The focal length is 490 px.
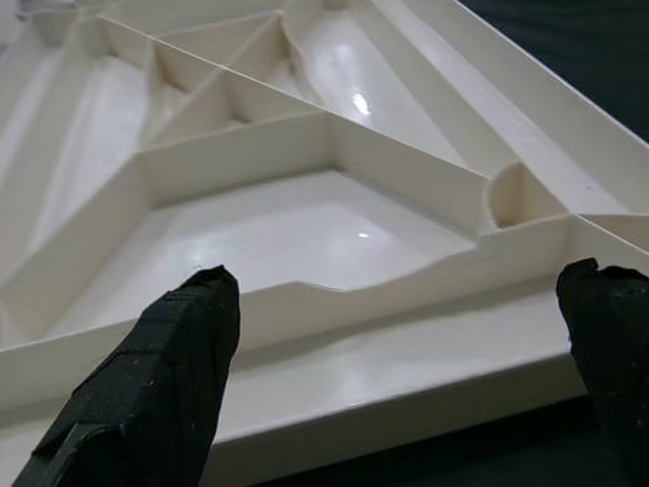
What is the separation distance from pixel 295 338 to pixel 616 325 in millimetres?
86

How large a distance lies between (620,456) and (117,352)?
81 mm

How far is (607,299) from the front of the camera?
8.3 cm

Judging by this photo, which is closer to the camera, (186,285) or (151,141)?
(186,285)

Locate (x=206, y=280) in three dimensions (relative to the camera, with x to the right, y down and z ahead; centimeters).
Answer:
(-2.4, 0.7, 9.7)

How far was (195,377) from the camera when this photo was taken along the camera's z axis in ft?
0.255

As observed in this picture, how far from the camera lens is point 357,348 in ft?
0.454

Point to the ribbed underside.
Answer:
(299,210)

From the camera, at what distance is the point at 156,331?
0.239ft

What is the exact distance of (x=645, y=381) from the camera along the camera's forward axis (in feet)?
0.234

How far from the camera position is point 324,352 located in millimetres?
138

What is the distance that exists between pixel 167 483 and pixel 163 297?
0.030m

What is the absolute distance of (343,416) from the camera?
0.385ft

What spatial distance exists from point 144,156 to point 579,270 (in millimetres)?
156

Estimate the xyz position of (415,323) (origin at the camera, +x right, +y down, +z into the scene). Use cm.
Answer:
(2.6, 2.3, 14.2)

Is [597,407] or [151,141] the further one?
[151,141]

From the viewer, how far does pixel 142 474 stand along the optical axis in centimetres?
6.3
